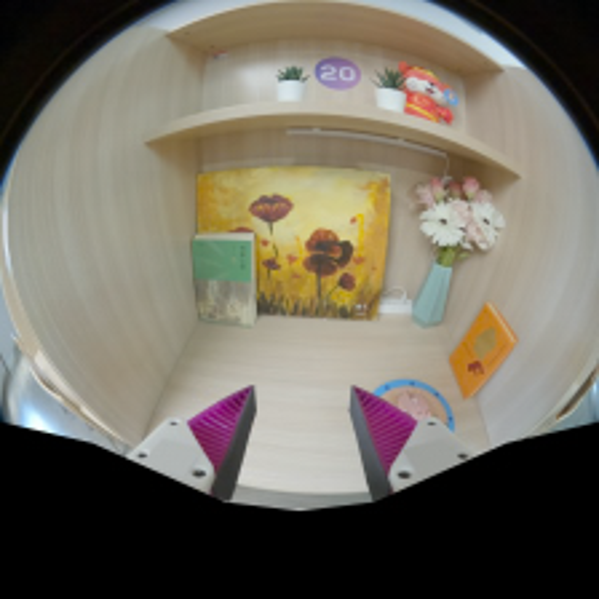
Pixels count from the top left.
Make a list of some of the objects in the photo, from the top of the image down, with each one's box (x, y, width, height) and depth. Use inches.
1. yellow flower painting: [198, 166, 192, 152], 21.8 in
2. pink and white flower: [463, 176, 18, 25], 14.2 in
3. pink and white flower: [431, 176, 16, 27], 16.4 in
4. pink and white flower: [447, 179, 18, 22], 16.7 in
5. pink and white flower: [414, 185, 22, 24], 18.0 in
6. pink and white flower: [473, 190, 19, 13], 14.5 in
7. pink and white flower: [449, 201, 22, 24], 15.4 in
8. pink and white flower: [463, 219, 24, 30], 15.4 in
9. green book: [193, 233, 64, 93], 22.2 in
10. light blue vase: [412, 262, 40, 64], 22.0 in
11. white power strip: [380, 297, 32, 16], 26.2 in
12. orange book: [449, 302, 67, 96], 14.8 in

